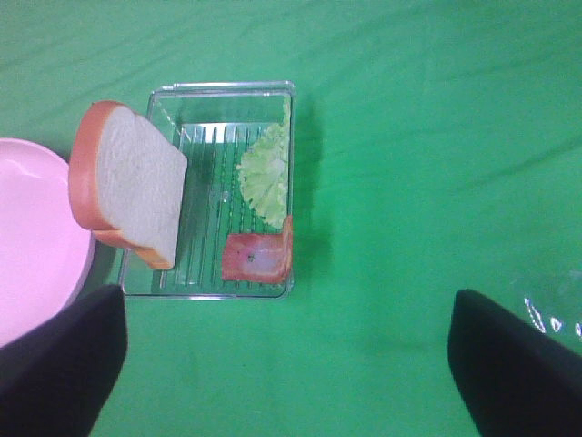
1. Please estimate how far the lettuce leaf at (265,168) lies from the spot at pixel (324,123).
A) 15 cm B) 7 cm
B
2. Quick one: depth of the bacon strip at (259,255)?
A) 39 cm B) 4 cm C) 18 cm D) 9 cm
A
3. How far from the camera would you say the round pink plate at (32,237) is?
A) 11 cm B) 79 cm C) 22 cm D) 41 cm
D
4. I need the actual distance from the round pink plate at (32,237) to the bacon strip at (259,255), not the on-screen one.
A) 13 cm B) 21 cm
B
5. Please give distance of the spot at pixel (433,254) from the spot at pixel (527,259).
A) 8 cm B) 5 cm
A
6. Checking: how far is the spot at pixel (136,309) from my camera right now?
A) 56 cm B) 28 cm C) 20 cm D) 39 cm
D
